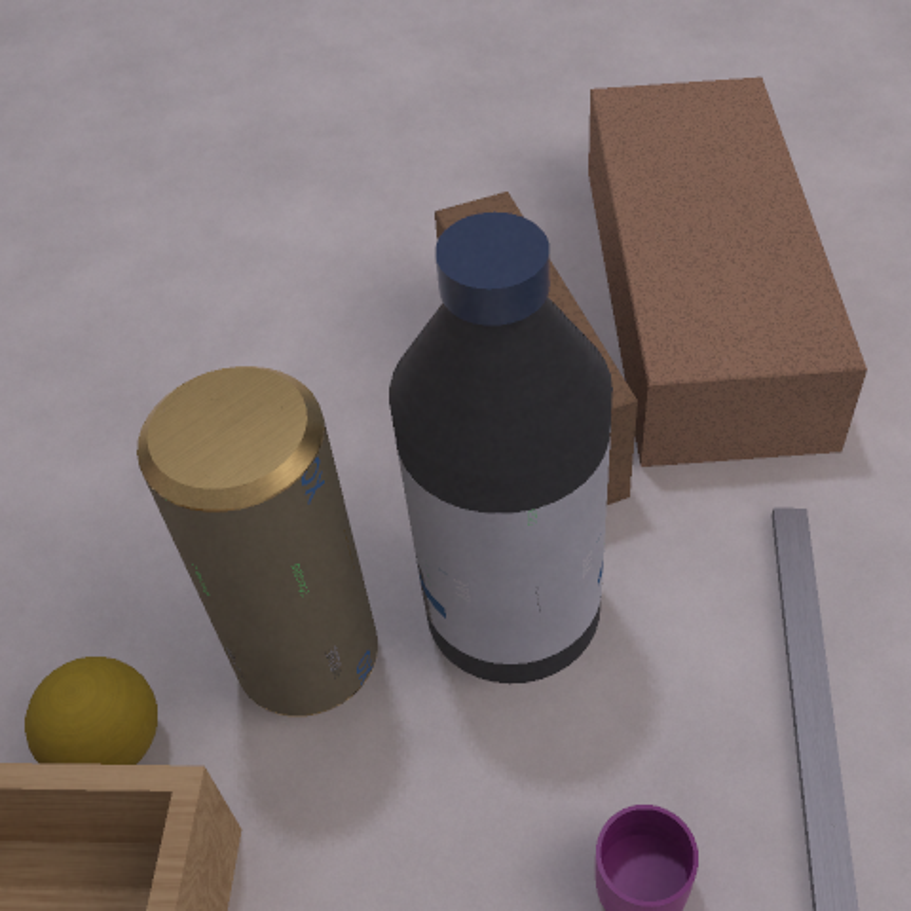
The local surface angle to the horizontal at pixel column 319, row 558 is 90 deg.
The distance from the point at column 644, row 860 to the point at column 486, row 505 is 5.2 inches.
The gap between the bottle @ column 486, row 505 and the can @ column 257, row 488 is 0.8 inches.
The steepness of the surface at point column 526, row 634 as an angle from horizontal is 90 deg.
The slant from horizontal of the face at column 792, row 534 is 0 deg.
